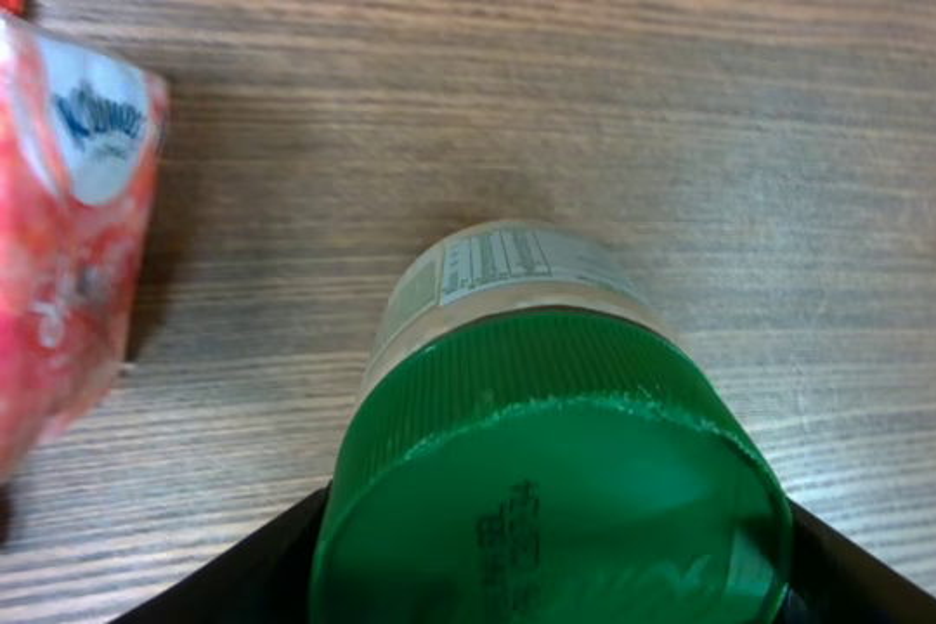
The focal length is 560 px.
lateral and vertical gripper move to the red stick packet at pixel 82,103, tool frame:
left by 7.3 centimeters, then up by 6.5 centimeters
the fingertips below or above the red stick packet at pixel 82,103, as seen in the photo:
below
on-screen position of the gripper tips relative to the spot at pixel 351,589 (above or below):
above
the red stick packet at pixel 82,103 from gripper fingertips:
10.0 centimeters
